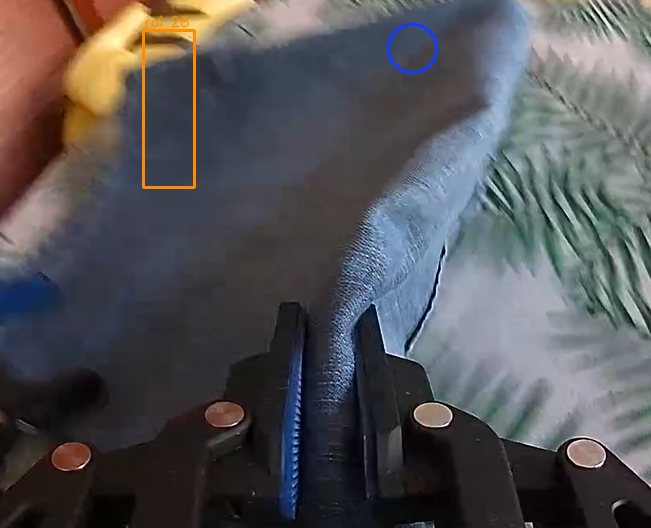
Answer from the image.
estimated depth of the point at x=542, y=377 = 21 cm
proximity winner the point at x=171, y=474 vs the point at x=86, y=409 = the point at x=171, y=474
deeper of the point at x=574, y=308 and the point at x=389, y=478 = the point at x=574, y=308
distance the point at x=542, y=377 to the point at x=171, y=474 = 19 cm
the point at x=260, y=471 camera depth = 8 cm
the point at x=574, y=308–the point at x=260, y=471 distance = 20 cm
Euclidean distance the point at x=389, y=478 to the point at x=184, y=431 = 3 cm
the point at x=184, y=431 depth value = 8 cm
